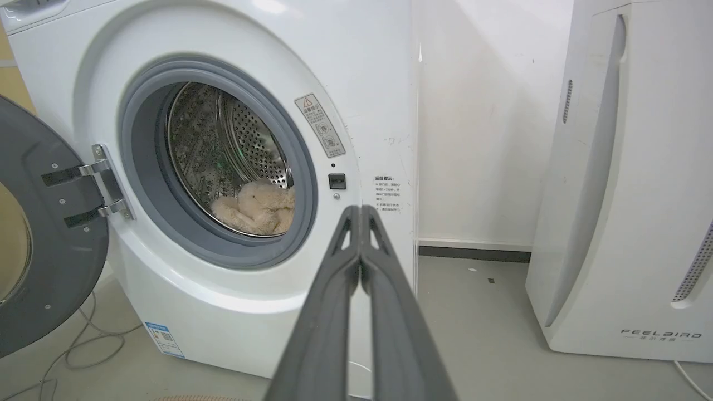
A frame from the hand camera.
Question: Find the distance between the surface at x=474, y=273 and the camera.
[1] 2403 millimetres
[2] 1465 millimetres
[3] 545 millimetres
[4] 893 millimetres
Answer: 4

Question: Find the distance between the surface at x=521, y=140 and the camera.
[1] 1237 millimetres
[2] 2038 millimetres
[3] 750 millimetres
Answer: 3

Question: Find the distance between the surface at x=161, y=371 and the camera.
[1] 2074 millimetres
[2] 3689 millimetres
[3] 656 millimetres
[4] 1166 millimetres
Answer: 3

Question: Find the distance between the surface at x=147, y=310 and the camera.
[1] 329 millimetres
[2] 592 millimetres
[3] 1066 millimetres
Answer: 2

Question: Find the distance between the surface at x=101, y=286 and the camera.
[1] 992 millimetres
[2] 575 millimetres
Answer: 1

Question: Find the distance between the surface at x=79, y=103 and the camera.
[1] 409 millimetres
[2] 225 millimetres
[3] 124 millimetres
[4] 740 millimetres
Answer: 1

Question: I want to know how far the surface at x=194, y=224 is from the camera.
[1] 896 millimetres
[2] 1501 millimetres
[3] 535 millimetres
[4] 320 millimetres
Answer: 3

